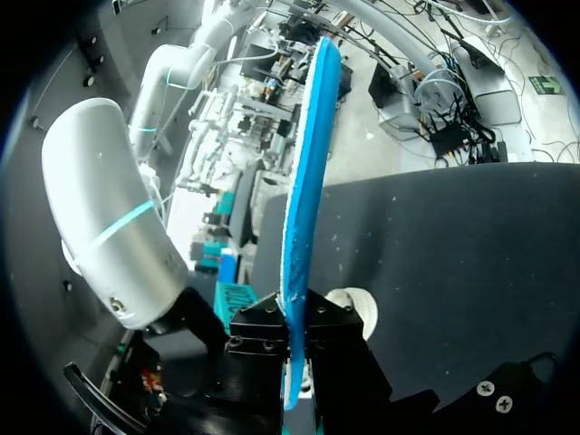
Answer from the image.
For this image, determine the depth of pixel (x=194, y=216).
[A] 259 centimeters [B] 457 centimeters
B
For this image, determine the depth of pixel (x=282, y=130).
[A] 224 centimeters [B] 348 centimeters
A
For this image, determine the depth of pixel (x=349, y=143).
[A] 158 centimeters [B] 281 centimeters
A
For this image, determine the depth of pixel (x=285, y=128).
[A] 489 centimeters [B] 225 centimeters
B
For this image, determine the depth of pixel (x=219, y=78).
[A] 393 centimeters [B] 629 centimeters [C] 1008 centimeters [D] 245 centimeters
A
For this image, determine the depth of pixel (x=150, y=114).
[A] 250 centimeters [B] 62 centimeters [C] 500 centimeters [D] 125 centimeters
A
Is pixel (x=252, y=61) nearer than 300 centimeters to the camera or not?
[A] Yes [B] No
A
Tell me the distance between pixel (x=252, y=61) and pixel (x=282, y=130).
[A] 162 centimeters [B] 61 centimeters [C] 99 centimeters [D] 263 centimeters
C
